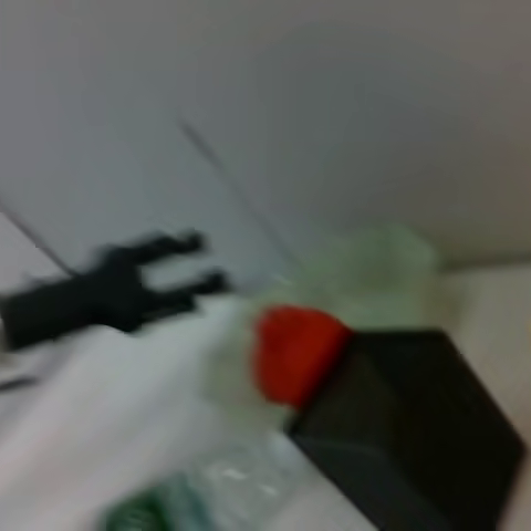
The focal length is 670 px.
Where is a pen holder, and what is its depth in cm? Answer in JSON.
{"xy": [419, 430], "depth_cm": 32.7}
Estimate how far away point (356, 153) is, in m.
0.541
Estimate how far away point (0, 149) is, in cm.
79.2
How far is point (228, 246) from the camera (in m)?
0.735
